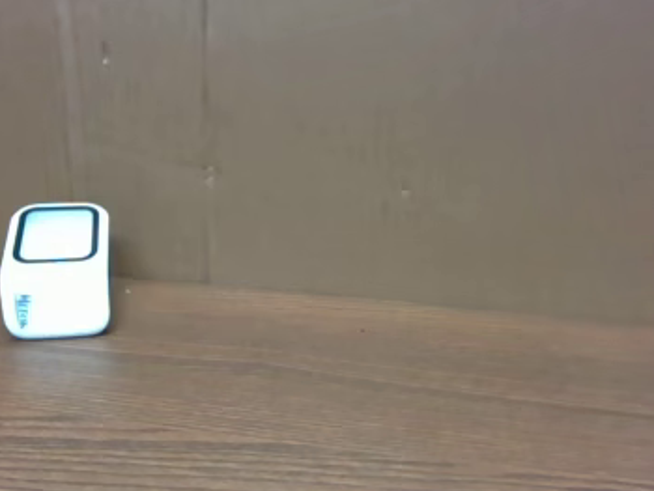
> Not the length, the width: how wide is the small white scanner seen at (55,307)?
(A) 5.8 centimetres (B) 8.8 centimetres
B
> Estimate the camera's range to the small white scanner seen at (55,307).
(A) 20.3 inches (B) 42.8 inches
A
